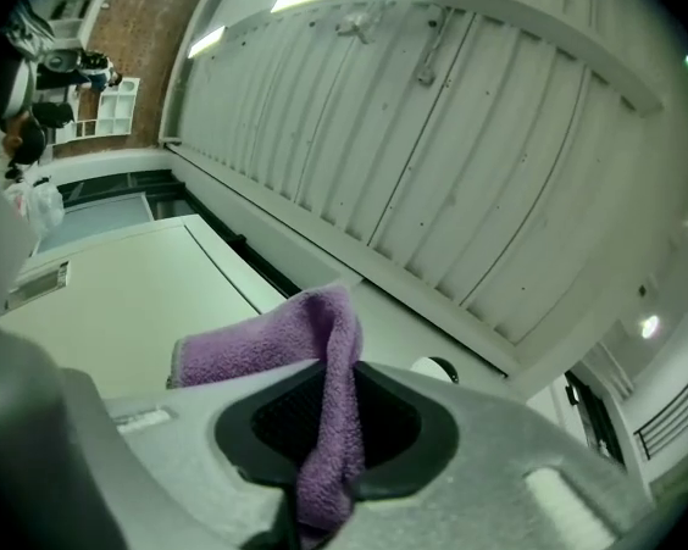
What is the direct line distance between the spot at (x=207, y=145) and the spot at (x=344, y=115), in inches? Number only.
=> 91.2
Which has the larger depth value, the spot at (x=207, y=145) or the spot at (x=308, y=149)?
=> spot at (x=207, y=145)
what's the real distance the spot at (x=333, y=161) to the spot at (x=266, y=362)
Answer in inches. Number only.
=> 54.4
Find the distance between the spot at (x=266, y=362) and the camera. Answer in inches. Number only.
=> 4.3
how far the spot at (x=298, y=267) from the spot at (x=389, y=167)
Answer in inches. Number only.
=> 34.5
